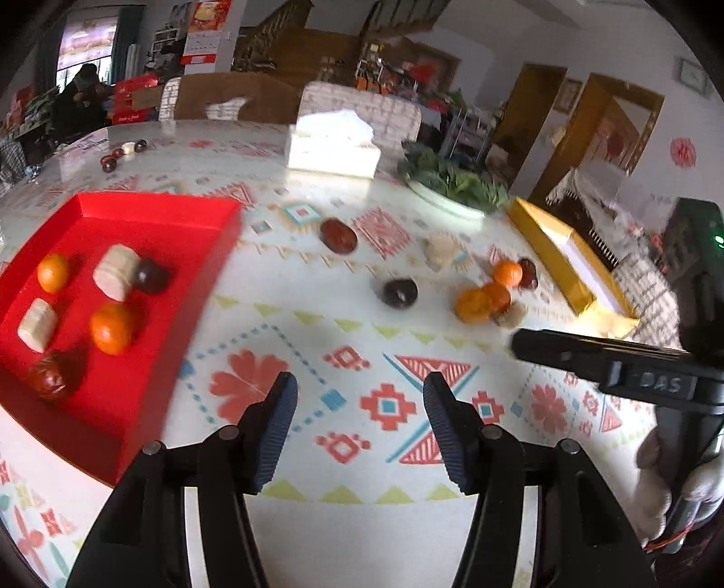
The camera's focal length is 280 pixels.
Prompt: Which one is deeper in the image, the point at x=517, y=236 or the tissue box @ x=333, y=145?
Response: the point at x=517, y=236

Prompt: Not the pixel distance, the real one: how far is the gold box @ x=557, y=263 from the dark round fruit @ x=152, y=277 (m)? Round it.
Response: ~0.53 m

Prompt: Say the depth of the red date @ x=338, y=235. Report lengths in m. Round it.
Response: ~0.25 m

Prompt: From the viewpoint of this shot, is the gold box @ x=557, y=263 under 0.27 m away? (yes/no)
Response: no

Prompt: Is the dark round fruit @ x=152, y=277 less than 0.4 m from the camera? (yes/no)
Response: yes

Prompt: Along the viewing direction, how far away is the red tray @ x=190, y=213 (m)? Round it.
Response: ~0.22 m

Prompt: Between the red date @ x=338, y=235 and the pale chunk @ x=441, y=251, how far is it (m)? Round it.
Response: ~0.11 m

